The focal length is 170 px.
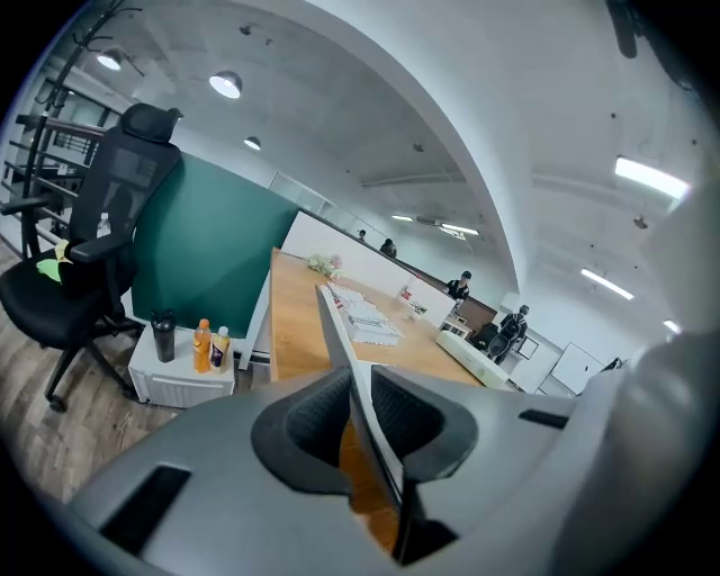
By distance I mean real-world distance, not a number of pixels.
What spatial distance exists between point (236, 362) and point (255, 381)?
169 millimetres

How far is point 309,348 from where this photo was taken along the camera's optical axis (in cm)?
26.8

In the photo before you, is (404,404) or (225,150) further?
(225,150)

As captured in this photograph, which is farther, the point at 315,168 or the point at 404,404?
the point at 315,168

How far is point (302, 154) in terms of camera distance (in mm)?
3970

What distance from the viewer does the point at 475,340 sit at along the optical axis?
3.805 meters

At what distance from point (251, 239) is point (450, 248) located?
5.937 m

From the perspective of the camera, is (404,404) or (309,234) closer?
(404,404)

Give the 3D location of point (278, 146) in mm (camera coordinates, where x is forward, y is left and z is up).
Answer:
(3623, 2165, 3784)

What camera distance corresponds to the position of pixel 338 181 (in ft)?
15.641

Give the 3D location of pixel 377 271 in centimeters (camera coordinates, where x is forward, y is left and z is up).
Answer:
(103.9, -12.1, 8.3)

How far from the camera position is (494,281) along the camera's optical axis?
13.452 ft

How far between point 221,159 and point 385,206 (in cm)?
529.1

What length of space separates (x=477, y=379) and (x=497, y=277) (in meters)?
5.081

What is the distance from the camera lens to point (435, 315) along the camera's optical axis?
5.084 ft

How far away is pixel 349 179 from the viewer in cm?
488.8

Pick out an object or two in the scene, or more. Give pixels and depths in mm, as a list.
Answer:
- leaf (320,263): 720 mm

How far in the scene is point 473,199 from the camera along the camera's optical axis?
3.230 m
